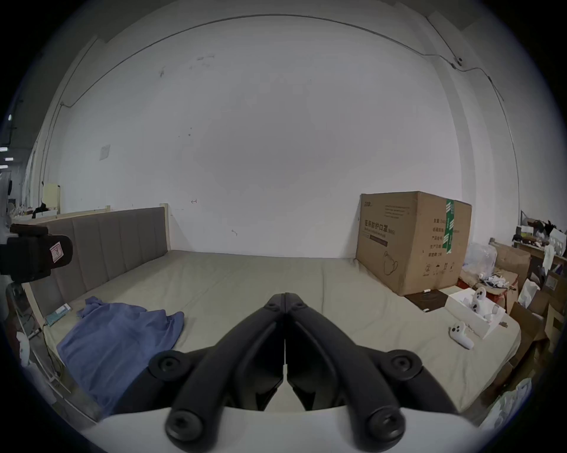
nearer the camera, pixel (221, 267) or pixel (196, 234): Pixel (221, 267)
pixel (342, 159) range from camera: 112 centimetres
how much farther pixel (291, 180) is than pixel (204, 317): 66 centimetres
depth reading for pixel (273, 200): 116 centimetres
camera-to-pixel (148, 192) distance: 112 centimetres
